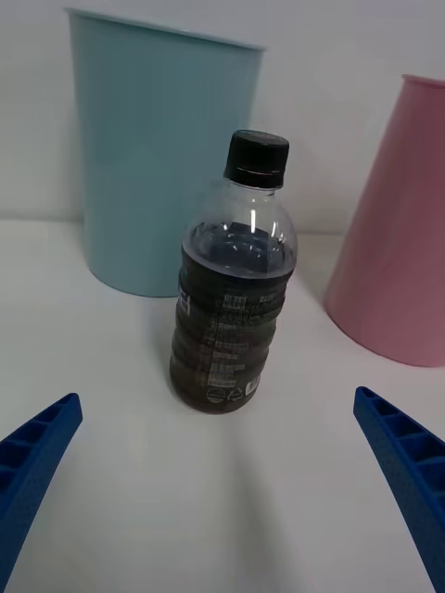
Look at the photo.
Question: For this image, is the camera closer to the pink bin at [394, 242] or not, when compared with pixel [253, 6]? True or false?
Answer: True.

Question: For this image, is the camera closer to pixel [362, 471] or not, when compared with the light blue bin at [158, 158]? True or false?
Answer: True.

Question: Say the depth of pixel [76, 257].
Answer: 41.0 centimeters.

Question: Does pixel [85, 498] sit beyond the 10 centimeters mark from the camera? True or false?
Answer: True.

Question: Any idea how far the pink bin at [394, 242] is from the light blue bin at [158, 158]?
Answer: 20.2 centimeters.

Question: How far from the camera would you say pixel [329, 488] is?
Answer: 22.0 centimeters.

